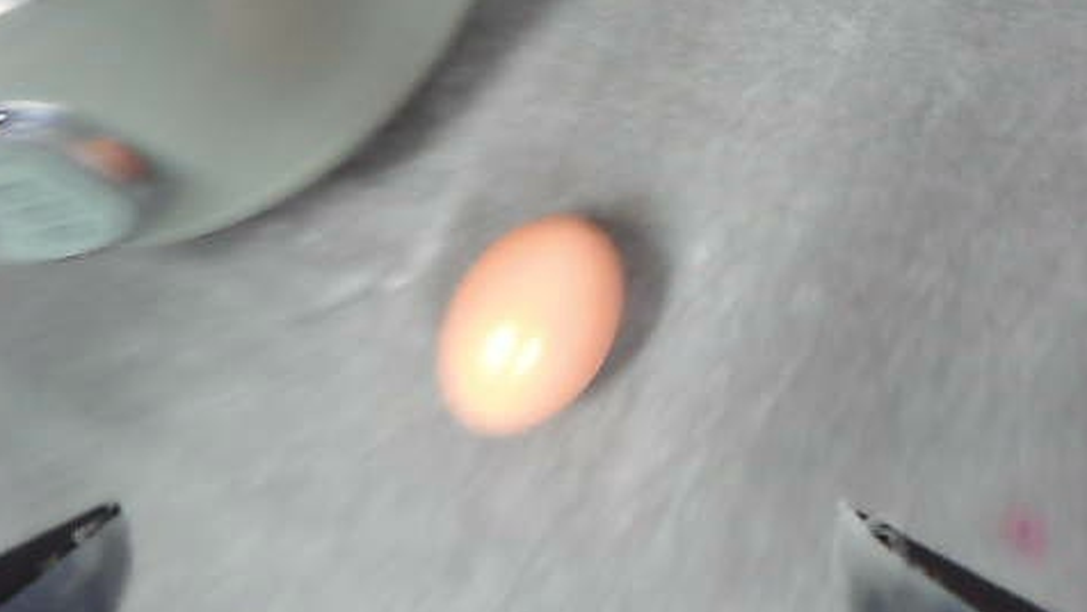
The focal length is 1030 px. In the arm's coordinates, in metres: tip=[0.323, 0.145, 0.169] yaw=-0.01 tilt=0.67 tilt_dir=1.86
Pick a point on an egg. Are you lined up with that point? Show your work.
Egg: at (533, 323)
Going straight down, the gripper lands at: (624, 574)
Offset right in the image: about -0.018 m
Offset up in the image: about 0.061 m
Image right, in the arm's axes = (cos(yaw), sin(yaw)) = (cos(-0.01), sin(-0.01)) = (1.000, -0.010)
Image up, in the arm's axes = (-sin(yaw), cos(yaw)) = (0.010, 1.000)
Move = offset right * image right + offset up * image up = -0.018 * (1.000, -0.010) + 0.061 * (0.010, 1.000) = (-0.017, 0.061) m
Target = tip + move = (0.323, 0.145) + (-0.017, 0.061) = (0.306, 0.206) m
Length of the move = sqrt((-0.017)^2 + 0.061^2) = 0.063 m
Lined up (within 0.02 m)? 0.063 >= 0.02, so no
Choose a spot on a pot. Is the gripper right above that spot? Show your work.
Pot: at (284, 44)
Going straight down, the gripper lands at: (624, 574)
Offset right in the image: about -0.068 m
Offset up in the image: about 0.117 m
Image right, in the arm's axes = (cos(yaw), sin(yaw)) = (cos(-0.01), sin(-0.01)) = (1.000, -0.010)
Image up, in the arm's axes = (-sin(yaw), cos(yaw)) = (0.010, 1.000)
Move = offset right * image right + offset up * image up = -0.068 * (1.000, -0.010) + 0.117 * (0.010, 1.000) = (-0.067, 0.118) m
Target = tip + move = (0.323, 0.145) + (-0.067, 0.118) = (0.256, 0.263) m
Length of the move = sqrt((-0.067)^2 + 0.118^2) = 0.136 m
Lined up (within 0.02 m)? 0.136 >= 0.02, so no
